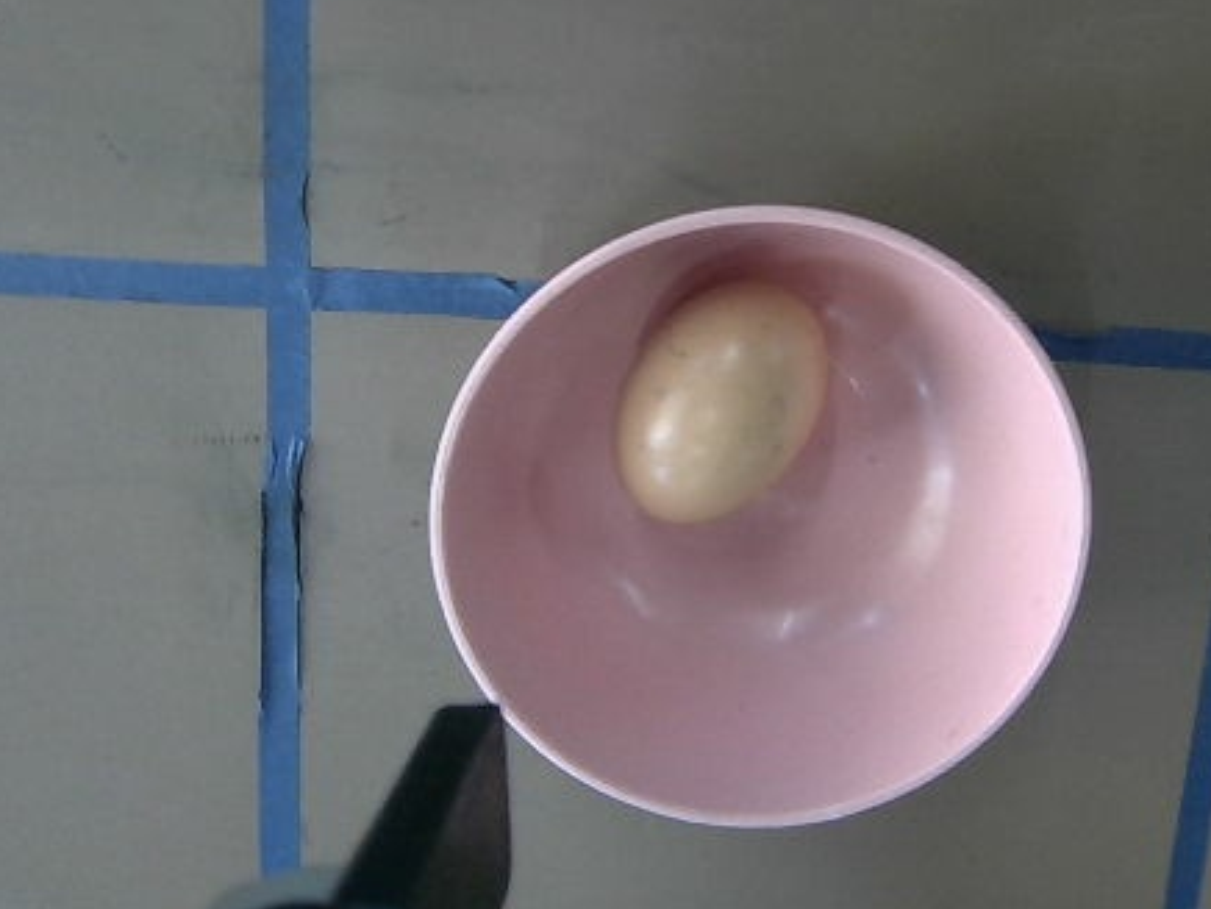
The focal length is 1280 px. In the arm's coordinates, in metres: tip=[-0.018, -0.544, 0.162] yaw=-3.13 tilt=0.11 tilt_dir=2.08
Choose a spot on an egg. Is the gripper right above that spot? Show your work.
Egg: pixel (723, 393)
Spot straight below the gripper: (817, 418)
Offset right in the image ≈ -0.021 m
Offset up in the image ≈ 0.007 m
Image right, in the arm's axes = (cos(yaw), sin(yaw)) = (cos(-3.13), sin(-3.13)) = (-1.000, -0.012)
Image up, in the arm's axes = (-sin(yaw), cos(yaw)) = (0.012, -1.000)
Move = offset right × image right + offset up × image up = -0.021 × (-1.000, -0.012) + 0.007 × (0.012, -1.000) = (0.021, -0.007) m
New position = tip + move = (-0.018, -0.544) + (0.021, -0.007) = (0.003, -0.551) m
Length of the move = √(0.021² + (-0.007)²) = 0.022 m
Lined up (within 0.02 m)? 0.022 ≥ 0.02, so no
